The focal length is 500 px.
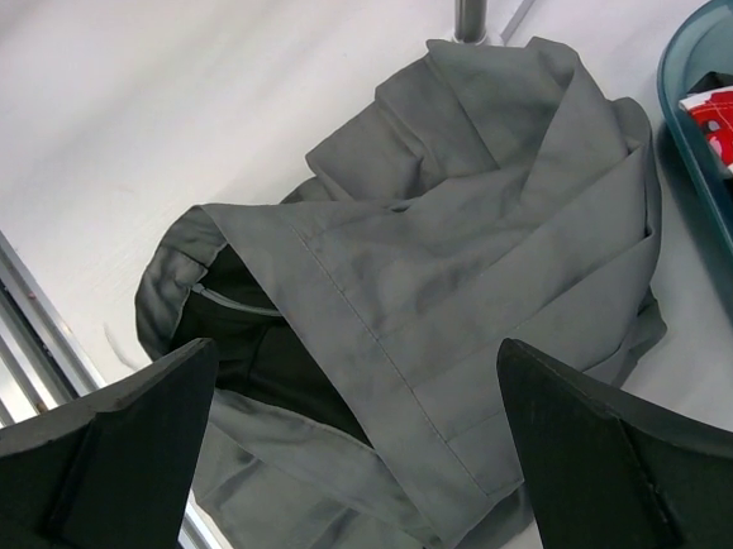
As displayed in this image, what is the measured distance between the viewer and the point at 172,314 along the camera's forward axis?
15.19 inches

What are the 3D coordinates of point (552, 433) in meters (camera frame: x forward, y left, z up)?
(0.109, -0.041, -0.035)

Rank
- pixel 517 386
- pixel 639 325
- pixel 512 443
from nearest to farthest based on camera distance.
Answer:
pixel 517 386
pixel 512 443
pixel 639 325

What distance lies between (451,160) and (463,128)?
30mm

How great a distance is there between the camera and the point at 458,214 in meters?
0.368

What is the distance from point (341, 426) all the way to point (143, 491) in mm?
229

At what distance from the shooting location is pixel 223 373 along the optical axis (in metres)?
0.347

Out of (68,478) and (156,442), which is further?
(156,442)

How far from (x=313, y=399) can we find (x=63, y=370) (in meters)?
0.248

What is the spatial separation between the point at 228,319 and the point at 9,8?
0.454 metres

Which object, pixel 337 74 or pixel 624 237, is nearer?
pixel 624 237

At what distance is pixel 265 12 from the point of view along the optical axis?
0.485m

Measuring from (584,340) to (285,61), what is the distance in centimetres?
36.0

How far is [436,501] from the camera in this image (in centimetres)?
29.3

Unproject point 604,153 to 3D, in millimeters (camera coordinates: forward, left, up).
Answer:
(325, -156, 79)

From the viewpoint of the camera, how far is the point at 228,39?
48.3 cm

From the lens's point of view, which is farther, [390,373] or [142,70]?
[142,70]

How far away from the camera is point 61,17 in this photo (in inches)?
20.50

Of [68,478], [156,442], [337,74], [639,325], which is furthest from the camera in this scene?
[337,74]

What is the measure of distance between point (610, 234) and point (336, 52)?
0.298 metres

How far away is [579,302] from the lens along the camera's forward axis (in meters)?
0.301

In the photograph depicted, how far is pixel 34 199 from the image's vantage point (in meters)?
0.468

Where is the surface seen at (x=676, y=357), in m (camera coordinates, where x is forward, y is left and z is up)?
(0.358, -0.226, -0.060)
